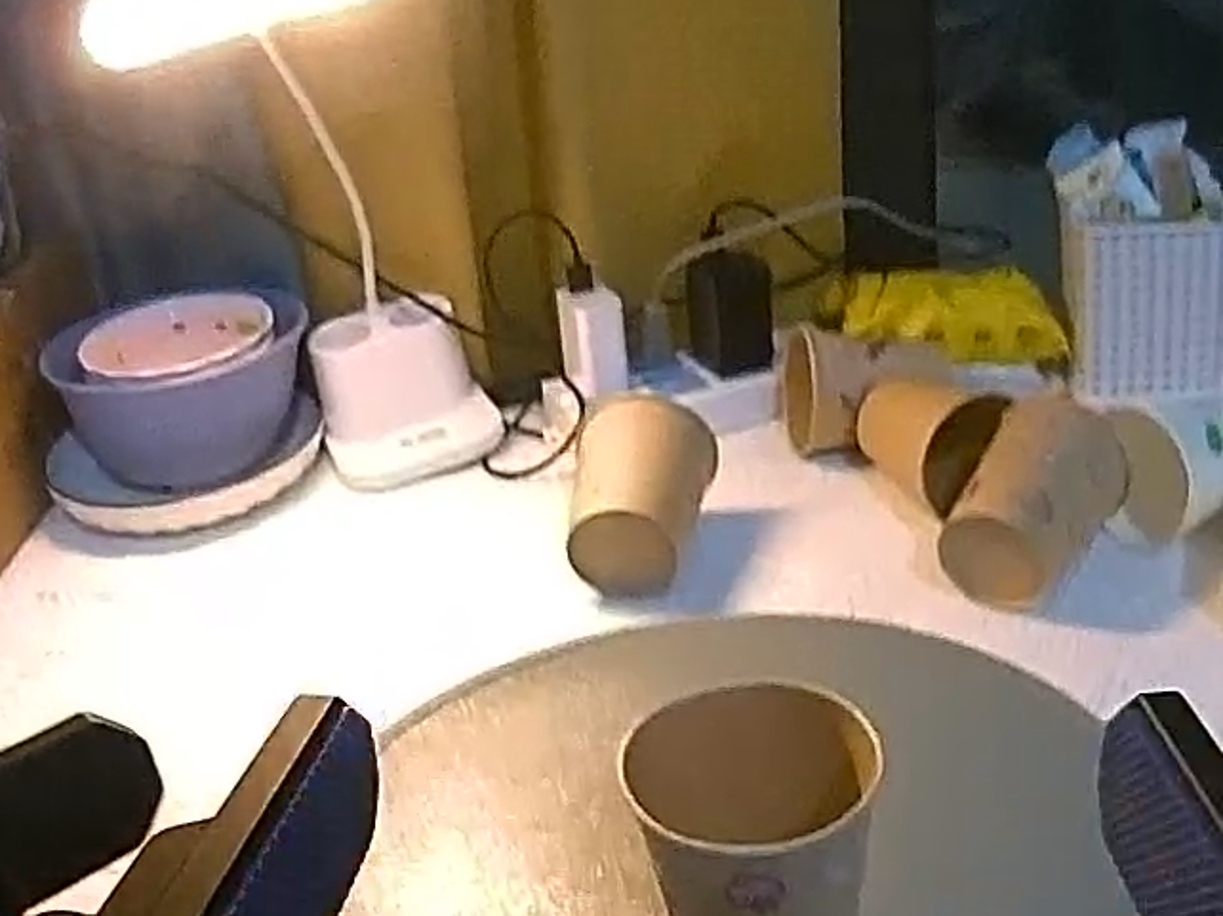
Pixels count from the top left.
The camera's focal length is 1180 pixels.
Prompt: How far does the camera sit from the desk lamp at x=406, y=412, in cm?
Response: 69.0 cm

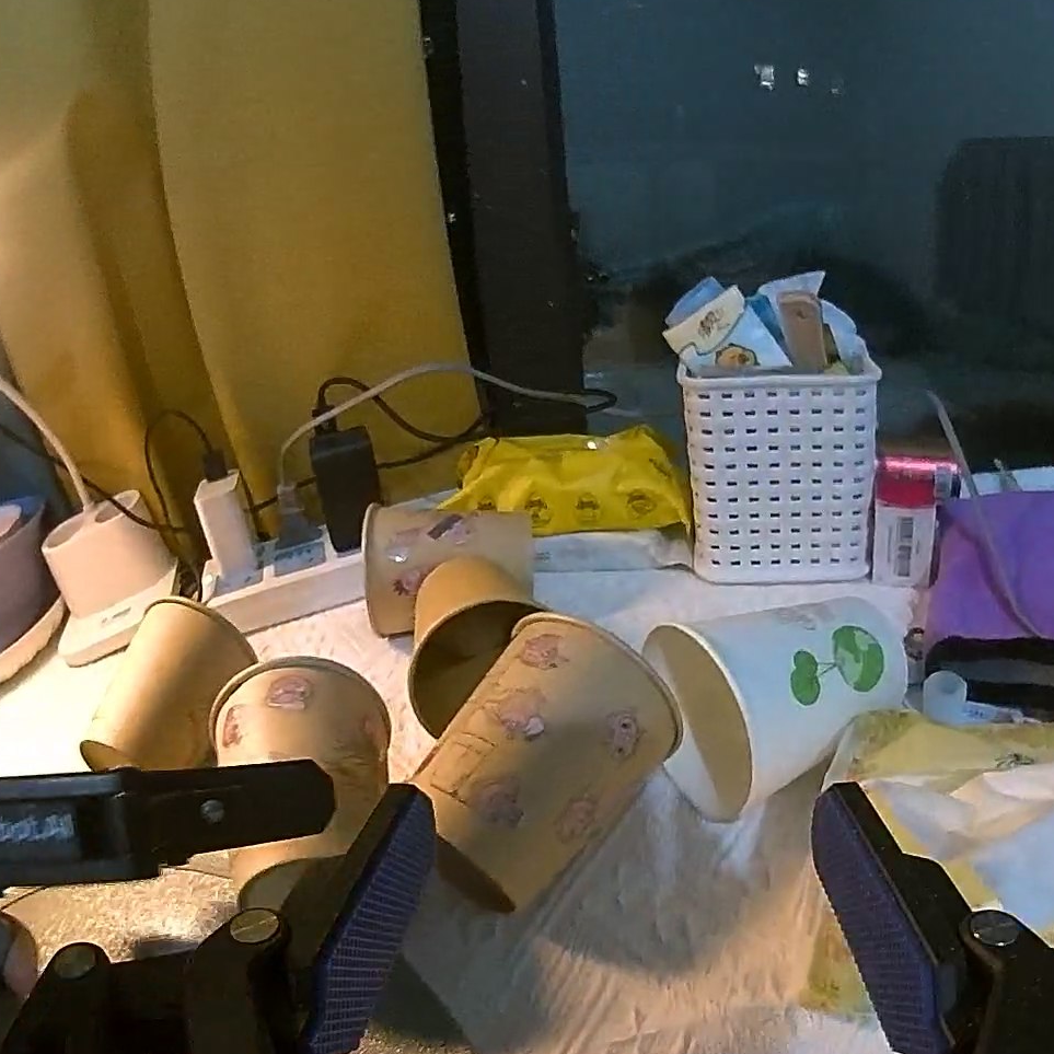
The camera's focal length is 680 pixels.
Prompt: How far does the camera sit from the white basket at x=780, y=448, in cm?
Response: 32.3 cm

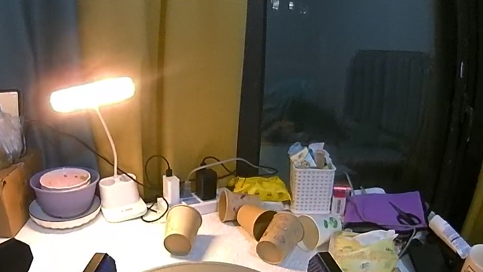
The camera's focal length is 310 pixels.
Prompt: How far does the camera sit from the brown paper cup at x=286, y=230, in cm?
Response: 54.6 cm

